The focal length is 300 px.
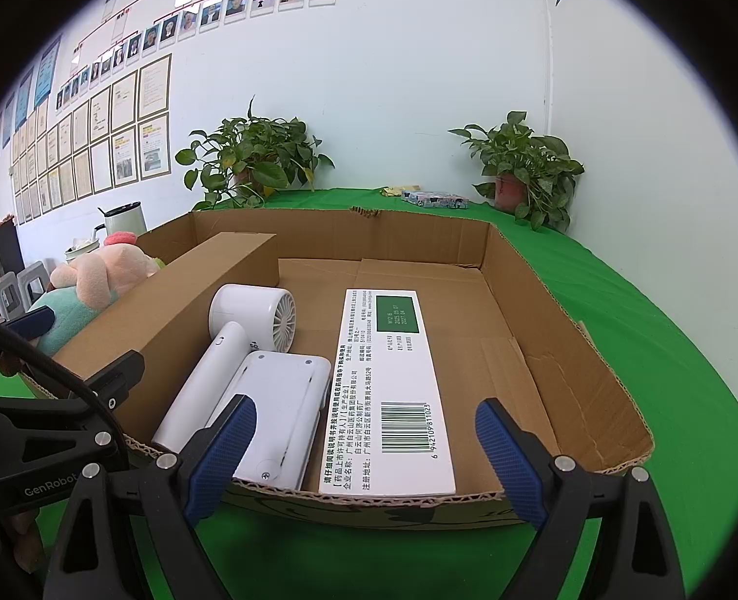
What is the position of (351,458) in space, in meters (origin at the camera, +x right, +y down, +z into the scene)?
(-0.009, 0.083, 0.141)

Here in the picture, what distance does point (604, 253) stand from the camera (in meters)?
0.605

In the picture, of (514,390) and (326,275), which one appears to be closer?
(514,390)

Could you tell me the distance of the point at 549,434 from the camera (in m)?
0.165

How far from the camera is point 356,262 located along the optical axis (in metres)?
0.410

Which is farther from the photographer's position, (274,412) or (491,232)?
(491,232)

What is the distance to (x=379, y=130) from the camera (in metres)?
0.972

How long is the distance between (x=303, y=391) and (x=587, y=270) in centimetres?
61.1

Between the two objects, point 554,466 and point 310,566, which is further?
point 310,566

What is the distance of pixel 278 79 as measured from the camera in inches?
34.86

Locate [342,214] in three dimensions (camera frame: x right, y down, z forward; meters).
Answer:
(-0.034, -0.113, 0.387)

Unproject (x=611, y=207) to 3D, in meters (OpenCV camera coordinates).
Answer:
(0.633, -0.253, 0.567)

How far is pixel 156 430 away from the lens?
0.460 ft

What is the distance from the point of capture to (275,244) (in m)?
0.328

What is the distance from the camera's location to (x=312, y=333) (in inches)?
10.42

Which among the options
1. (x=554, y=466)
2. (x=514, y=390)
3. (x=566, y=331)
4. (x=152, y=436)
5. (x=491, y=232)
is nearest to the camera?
(x=554, y=466)

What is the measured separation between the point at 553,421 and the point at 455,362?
9.5 cm

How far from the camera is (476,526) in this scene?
11.3cm

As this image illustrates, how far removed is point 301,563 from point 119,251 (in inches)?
10.65

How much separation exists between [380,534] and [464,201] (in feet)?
3.105

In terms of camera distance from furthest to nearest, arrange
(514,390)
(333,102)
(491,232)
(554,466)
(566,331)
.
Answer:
(333,102)
(491,232)
(514,390)
(566,331)
(554,466)

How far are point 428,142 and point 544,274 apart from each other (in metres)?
0.756

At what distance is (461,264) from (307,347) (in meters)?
0.255
